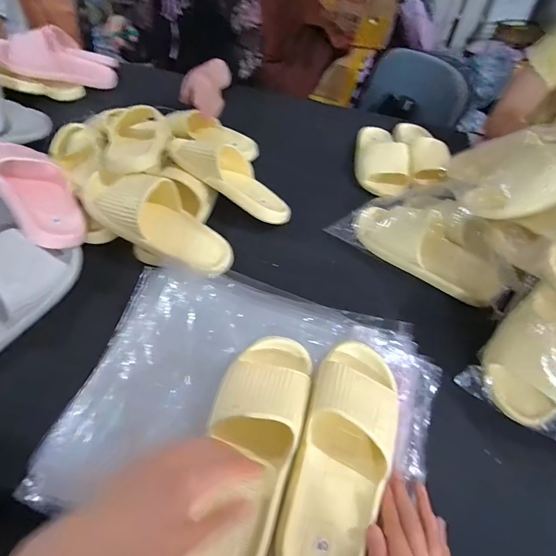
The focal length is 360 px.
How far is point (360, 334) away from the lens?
50.2 cm

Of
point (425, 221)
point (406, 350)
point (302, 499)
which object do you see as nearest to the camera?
point (302, 499)

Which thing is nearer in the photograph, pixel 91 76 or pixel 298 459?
pixel 298 459

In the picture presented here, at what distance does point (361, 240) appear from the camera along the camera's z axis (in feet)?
2.120

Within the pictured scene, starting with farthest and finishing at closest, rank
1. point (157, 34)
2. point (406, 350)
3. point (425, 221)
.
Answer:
point (157, 34)
point (425, 221)
point (406, 350)

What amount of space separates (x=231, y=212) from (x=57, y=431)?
1.390 feet

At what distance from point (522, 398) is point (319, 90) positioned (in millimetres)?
1951

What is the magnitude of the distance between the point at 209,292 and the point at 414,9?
8.533 ft

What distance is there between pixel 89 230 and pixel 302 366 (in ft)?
1.337

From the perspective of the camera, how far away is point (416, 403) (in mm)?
458

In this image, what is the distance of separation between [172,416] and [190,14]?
116.8cm

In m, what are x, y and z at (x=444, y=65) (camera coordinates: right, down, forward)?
(0.557, -0.708, 1.203)

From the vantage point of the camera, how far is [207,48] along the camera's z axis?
1.107m

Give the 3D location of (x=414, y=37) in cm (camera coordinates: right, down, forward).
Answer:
(89.3, -157.3, 235.7)

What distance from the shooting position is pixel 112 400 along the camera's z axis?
435mm

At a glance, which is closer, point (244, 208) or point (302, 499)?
point (302, 499)

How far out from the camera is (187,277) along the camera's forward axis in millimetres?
525

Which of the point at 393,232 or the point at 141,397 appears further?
the point at 393,232

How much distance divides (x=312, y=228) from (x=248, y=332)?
275 millimetres

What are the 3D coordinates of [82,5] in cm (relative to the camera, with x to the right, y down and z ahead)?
(-77.0, -107.5, 142.3)

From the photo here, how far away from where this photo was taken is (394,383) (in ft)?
1.501

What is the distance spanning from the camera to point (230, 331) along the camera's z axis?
1.592ft

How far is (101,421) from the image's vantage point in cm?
42.1
